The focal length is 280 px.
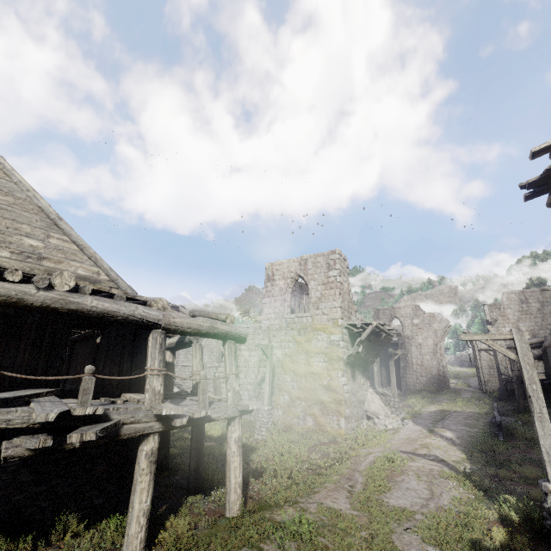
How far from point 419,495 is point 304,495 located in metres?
3.42

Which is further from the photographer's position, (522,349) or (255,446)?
(255,446)

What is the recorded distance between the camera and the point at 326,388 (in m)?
16.2

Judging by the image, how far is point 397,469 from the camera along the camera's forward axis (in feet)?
33.7

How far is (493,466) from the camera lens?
35.8 ft

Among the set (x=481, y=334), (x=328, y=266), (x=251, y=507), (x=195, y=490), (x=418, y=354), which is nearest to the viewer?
(x=251, y=507)

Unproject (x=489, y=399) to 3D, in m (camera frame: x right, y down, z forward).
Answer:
(20.26, 11.70, 26.09)

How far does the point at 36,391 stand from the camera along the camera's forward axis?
6086mm

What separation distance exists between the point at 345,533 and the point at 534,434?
49.0 ft

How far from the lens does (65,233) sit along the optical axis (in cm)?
819

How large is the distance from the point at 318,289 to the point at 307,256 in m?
2.78

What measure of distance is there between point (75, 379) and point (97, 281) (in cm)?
802

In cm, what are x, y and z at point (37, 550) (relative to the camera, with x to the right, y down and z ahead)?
(-488, 564, 565)

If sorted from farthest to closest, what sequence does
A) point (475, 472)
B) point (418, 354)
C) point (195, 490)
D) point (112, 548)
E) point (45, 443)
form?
1. point (418, 354)
2. point (475, 472)
3. point (195, 490)
4. point (112, 548)
5. point (45, 443)

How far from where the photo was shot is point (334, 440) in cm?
1447

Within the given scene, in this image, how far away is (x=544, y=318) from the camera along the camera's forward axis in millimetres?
29547

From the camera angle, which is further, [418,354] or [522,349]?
[418,354]

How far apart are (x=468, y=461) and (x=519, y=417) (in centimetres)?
1119

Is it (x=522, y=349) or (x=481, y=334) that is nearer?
(x=522, y=349)

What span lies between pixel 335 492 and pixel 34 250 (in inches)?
438

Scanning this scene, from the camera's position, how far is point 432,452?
12273 mm

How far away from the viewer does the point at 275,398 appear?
1781 cm

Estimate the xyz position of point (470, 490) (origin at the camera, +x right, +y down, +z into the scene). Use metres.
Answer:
(6.09, 6.71, 8.61)
